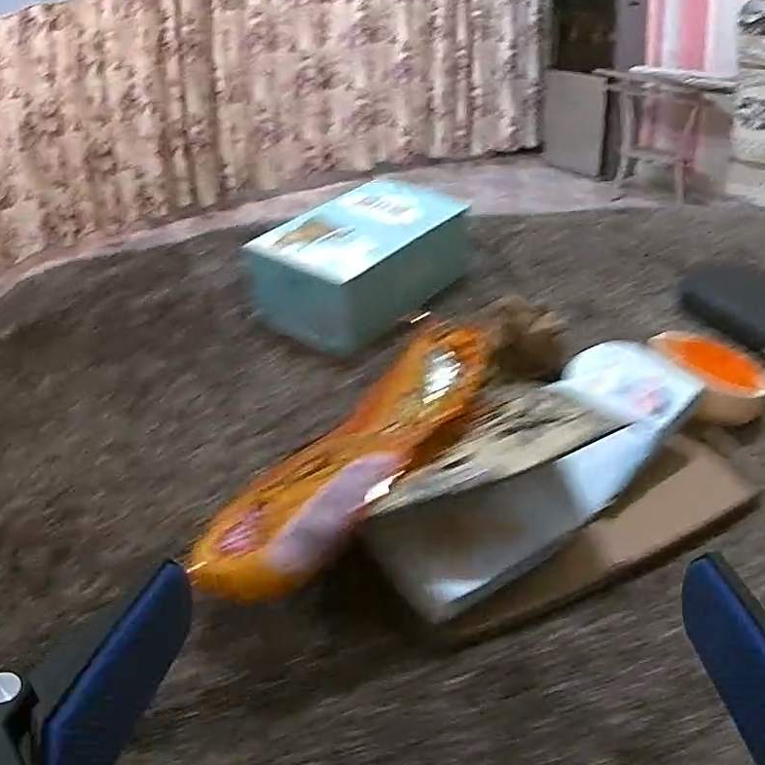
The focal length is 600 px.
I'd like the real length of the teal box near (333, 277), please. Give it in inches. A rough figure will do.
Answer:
5
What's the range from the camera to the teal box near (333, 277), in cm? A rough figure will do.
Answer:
27
